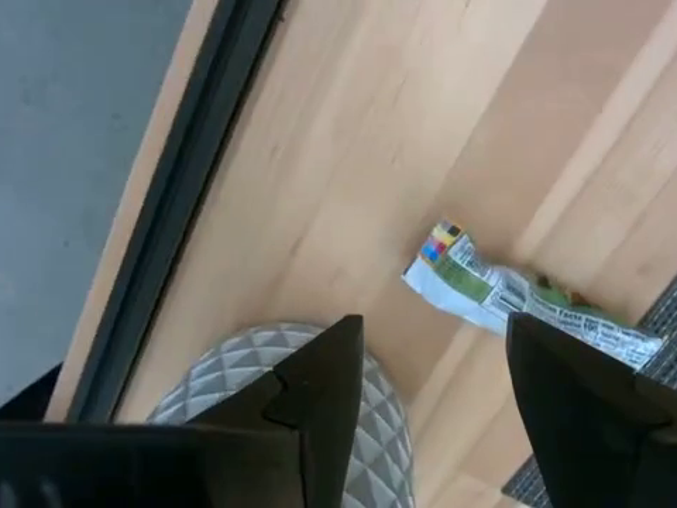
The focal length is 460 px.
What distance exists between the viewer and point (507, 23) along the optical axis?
0.633 feet

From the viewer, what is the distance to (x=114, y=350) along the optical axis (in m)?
0.245

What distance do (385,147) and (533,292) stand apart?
0.097 meters

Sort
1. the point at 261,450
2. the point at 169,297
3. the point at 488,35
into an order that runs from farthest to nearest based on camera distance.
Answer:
the point at 169,297 → the point at 488,35 → the point at 261,450

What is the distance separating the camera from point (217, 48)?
0.192 m

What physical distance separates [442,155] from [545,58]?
6.1 centimetres

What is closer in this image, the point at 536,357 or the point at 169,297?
the point at 536,357

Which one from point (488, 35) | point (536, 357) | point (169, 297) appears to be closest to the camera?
point (536, 357)

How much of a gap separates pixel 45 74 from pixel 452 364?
761mm

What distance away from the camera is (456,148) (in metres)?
0.210

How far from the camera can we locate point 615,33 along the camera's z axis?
188mm

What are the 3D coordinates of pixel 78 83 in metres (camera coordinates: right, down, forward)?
(-0.388, -0.255, 0.720)

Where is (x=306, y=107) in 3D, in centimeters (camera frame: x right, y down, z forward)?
(-1.4, -6.7, 21.3)

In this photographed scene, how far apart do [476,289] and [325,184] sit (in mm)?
87

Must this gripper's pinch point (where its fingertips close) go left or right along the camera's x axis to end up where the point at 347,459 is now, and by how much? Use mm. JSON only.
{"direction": "left", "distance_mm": 18}

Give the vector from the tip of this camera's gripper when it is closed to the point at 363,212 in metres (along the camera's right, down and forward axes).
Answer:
(-0.008, -0.040, 0.116)

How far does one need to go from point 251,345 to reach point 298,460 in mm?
166

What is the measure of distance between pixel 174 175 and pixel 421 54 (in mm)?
123

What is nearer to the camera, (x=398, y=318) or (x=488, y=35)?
(x=488, y=35)

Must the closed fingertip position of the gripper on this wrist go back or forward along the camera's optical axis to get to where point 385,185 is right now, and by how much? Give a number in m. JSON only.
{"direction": "forward", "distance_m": 0.111}

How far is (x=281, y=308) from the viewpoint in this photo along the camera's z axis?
244mm

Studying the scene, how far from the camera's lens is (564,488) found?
0.066 m

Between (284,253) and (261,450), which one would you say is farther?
(284,253)

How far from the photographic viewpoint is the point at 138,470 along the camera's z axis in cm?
3.6

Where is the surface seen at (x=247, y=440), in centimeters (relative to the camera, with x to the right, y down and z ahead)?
(-0.8, 1.7, 4.3)

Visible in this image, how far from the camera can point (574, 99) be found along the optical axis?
0.198m

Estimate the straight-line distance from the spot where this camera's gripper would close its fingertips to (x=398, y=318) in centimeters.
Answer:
13.2
